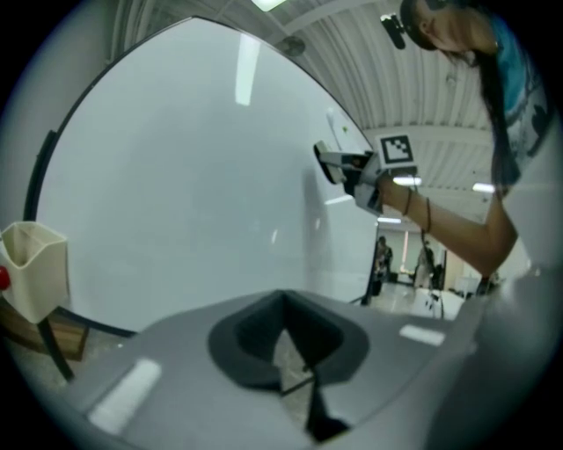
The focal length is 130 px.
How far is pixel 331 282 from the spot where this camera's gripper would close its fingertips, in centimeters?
37.3

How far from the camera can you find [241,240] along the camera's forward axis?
24.6 centimetres

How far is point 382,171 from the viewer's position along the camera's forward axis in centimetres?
18.7

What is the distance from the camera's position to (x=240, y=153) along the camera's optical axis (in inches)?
9.44

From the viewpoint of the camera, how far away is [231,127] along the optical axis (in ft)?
0.740

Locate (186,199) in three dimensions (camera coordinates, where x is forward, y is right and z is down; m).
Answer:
(0.190, -0.161, -0.041)

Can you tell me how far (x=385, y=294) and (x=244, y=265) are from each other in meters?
4.989

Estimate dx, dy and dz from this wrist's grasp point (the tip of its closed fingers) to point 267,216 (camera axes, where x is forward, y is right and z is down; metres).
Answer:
(0.167, -0.040, -0.071)

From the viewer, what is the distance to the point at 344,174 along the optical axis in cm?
27.7

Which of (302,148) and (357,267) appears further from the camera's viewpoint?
(357,267)

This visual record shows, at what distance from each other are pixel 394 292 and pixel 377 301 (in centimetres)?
99.1

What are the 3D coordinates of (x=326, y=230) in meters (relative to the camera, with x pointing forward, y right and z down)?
(0.390, 0.133, 0.018)

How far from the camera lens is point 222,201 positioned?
224mm

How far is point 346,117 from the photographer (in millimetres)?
494

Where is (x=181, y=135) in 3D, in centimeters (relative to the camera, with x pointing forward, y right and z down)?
(17.5, -18.0, -15.9)

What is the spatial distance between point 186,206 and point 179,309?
7.32 inches

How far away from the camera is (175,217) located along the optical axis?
0.181m

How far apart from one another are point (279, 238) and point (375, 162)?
242 millimetres

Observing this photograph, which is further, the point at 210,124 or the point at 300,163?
the point at 300,163

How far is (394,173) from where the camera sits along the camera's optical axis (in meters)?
0.203

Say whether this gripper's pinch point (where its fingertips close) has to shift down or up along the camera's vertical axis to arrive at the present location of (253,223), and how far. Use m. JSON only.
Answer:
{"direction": "up", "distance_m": 0.056}

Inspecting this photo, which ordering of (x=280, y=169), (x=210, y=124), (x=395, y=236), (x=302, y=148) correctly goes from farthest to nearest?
(x=395, y=236)
(x=302, y=148)
(x=280, y=169)
(x=210, y=124)

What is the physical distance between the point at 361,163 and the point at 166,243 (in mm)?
369

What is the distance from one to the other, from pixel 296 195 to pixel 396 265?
592.4 cm

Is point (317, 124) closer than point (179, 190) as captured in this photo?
No

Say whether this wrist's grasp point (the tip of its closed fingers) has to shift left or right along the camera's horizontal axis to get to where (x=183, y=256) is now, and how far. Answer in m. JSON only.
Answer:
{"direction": "left", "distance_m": 0.174}

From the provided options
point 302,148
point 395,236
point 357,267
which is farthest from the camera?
point 395,236
